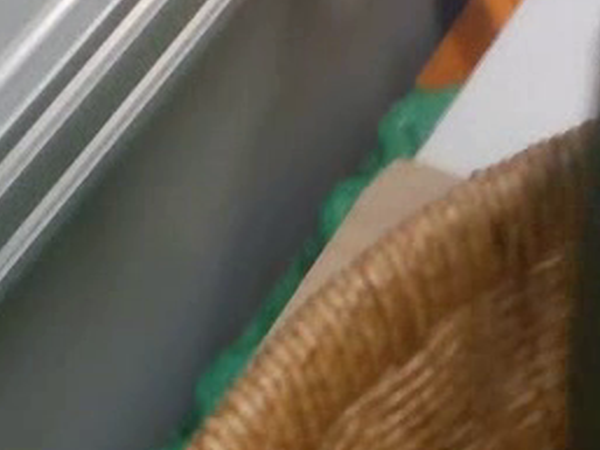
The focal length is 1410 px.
<question>If I'm looking through this camera, how far away is the point at <484, 325>, in centimetres?</question>
<answer>approx. 28.5 cm</answer>
<question>does the point at <367, 315> exceed 15 cm in distance from the camera
Reply YES or NO.</question>
<answer>YES</answer>
<question>distance from camera to the point at <314, 343>, in centimetres?</question>
<answer>approx. 26.5 cm</answer>
<question>Judge whether the point at <514, 213> lies more than 50 cm away from the camera. Reply YES or NO.</question>
<answer>NO</answer>
